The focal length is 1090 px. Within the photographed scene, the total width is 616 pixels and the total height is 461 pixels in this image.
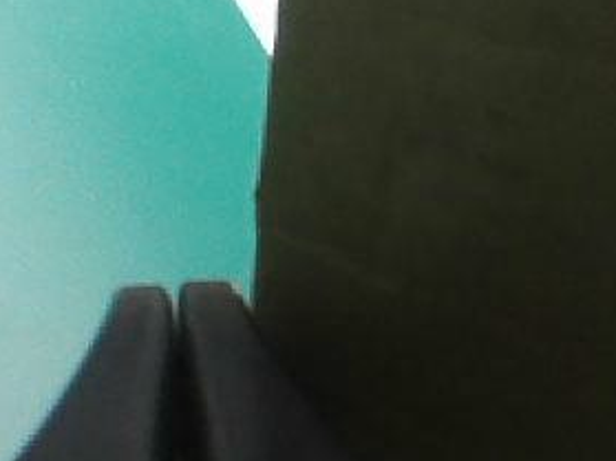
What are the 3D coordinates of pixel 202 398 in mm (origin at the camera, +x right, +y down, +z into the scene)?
(-9, 14, 94)

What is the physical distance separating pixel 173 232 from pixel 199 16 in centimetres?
24.8

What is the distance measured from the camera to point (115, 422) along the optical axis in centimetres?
8.9

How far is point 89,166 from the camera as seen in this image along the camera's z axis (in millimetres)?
622

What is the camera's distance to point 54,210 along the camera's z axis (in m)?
0.577

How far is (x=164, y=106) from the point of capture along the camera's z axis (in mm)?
727

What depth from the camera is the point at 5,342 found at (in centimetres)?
50.1

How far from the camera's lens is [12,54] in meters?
0.614

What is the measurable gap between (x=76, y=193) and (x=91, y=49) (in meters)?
0.131

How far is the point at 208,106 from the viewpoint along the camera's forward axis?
2.543 feet

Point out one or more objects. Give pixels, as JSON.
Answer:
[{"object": "board", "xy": [568, 45]}]

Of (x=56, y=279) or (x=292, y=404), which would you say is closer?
(x=292, y=404)

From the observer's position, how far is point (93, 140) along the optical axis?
0.640 meters

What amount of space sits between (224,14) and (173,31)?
0.318ft

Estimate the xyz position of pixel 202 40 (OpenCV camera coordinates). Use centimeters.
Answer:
(-7.9, -14.4, 82.1)
